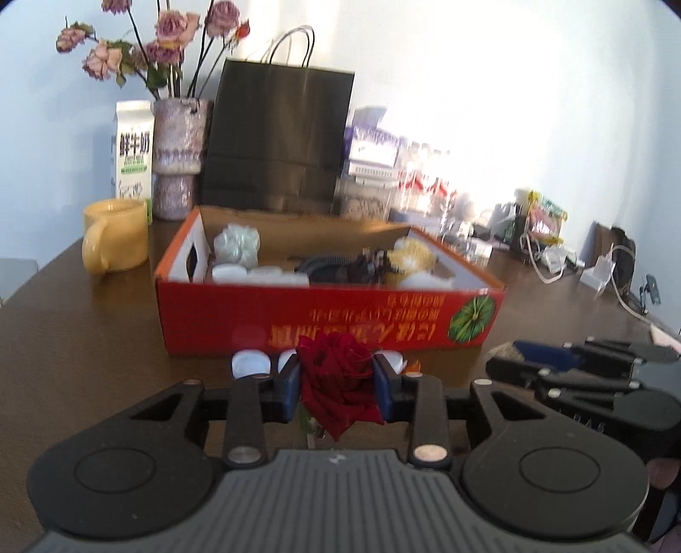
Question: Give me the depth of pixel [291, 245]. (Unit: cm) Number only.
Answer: 45.1

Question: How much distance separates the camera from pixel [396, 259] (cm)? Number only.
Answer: 36.1

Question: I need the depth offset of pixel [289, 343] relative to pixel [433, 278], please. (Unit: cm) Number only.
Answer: -9.6

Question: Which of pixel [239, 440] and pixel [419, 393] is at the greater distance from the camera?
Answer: pixel [419, 393]

